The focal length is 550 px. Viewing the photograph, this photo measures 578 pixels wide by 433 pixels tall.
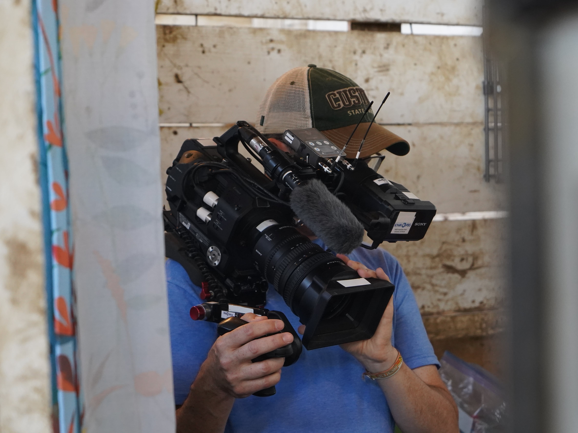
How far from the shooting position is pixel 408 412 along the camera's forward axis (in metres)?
1.04

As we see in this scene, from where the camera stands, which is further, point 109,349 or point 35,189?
point 109,349

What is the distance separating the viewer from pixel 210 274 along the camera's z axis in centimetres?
100

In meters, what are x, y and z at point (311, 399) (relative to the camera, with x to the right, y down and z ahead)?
(0.04, 0.35, 1.04)

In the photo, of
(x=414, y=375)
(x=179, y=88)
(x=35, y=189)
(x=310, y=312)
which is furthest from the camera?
(x=179, y=88)

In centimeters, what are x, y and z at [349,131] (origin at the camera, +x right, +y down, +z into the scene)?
(14, -19, 121)

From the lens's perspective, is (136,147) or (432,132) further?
(432,132)

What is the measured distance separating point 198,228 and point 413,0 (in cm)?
146

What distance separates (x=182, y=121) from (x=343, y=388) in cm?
115

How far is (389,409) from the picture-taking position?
3.62 feet

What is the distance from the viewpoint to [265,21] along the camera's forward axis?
192 cm

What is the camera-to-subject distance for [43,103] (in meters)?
0.32

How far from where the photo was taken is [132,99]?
16.0 inches

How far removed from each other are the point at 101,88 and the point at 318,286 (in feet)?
1.68

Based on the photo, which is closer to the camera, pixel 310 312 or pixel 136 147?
pixel 136 147

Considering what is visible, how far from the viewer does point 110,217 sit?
0.40m

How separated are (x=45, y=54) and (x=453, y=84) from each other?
1983mm

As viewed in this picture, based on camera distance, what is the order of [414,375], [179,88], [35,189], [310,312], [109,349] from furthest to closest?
1. [179,88]
2. [414,375]
3. [310,312]
4. [109,349]
5. [35,189]

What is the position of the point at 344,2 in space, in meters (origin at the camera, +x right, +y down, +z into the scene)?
(0.20, -0.77, 1.96)

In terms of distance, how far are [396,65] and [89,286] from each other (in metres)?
1.84

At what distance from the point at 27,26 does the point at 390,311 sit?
0.80 m

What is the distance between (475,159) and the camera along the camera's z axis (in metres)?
2.15

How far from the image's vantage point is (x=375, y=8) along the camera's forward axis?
199cm
